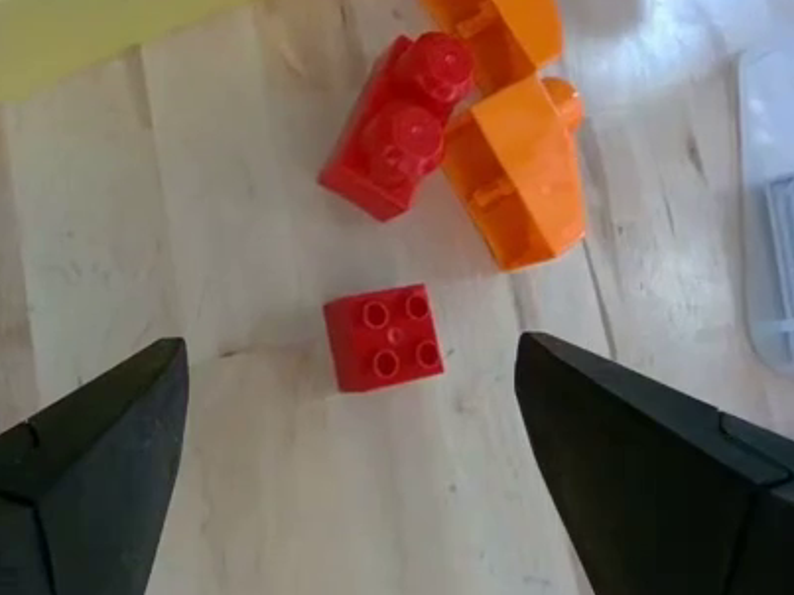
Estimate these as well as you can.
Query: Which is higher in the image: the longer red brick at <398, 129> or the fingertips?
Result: the longer red brick at <398, 129>
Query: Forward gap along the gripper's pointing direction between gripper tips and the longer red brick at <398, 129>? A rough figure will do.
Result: approximately 12 cm
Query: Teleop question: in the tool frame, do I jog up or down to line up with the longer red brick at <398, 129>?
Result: up
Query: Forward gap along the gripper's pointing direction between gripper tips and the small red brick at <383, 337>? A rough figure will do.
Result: approximately 9 cm
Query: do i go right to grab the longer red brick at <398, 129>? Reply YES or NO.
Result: YES
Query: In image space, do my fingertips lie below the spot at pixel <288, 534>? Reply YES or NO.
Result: NO
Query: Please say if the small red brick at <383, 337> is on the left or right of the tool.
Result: right
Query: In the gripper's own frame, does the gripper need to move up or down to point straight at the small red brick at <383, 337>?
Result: down
